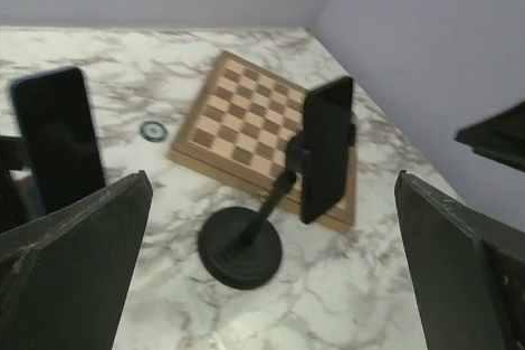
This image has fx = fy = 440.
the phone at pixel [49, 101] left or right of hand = left
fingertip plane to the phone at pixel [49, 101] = 8 inches
